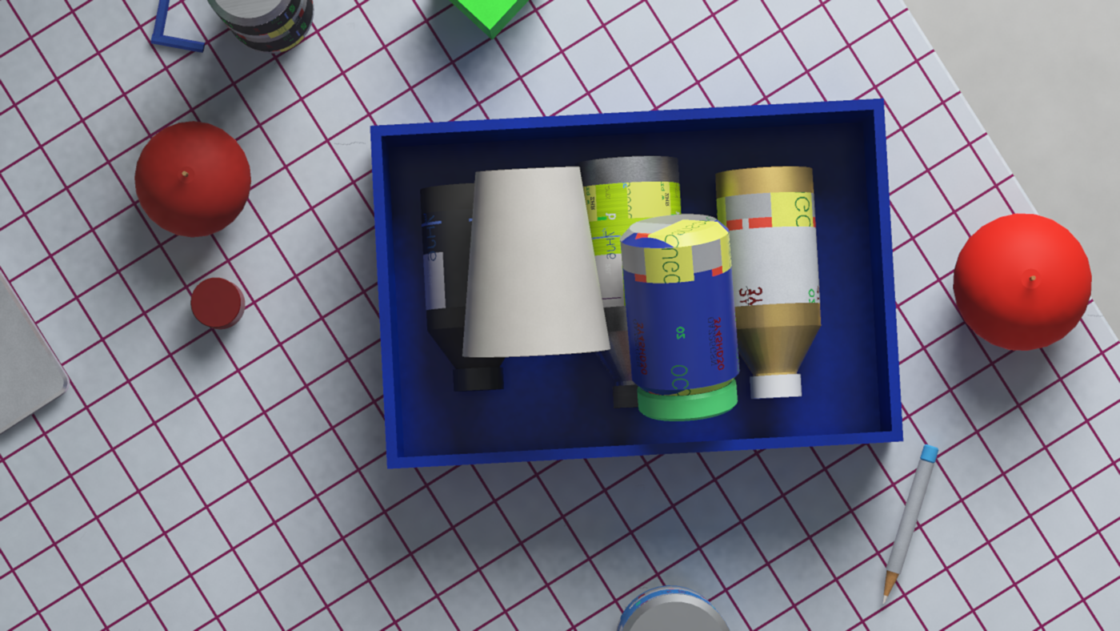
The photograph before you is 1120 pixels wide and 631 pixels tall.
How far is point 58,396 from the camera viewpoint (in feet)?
6.321

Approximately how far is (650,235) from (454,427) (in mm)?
202

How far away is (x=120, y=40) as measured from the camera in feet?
6.375

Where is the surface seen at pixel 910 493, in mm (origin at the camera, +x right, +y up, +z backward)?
(211, -107, -1922)

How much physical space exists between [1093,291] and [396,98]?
35.38 inches

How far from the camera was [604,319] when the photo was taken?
1.836 metres

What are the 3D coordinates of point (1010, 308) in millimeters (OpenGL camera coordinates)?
(262, 4, -1862)

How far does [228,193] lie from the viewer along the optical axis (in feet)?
6.184

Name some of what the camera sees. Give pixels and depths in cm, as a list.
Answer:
- cylinder [218,303]: 191.0 cm
- cup [532,267]: 180.5 cm

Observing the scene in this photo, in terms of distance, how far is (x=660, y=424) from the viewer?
1928 millimetres

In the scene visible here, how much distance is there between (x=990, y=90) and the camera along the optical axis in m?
2.657

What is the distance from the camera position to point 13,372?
1.923 m

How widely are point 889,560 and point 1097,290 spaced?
0.788m

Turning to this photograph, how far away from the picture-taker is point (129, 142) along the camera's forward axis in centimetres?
194.1

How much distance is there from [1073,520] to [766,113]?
12.33 inches
